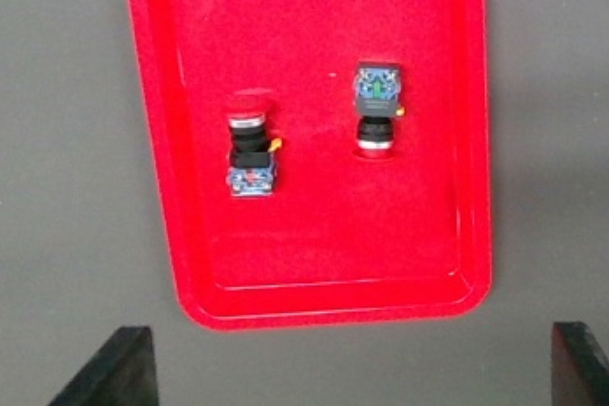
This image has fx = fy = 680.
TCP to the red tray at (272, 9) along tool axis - 38.1 centimeters
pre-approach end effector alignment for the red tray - 9.0 centimeters to the left, 11.0 centimeters up
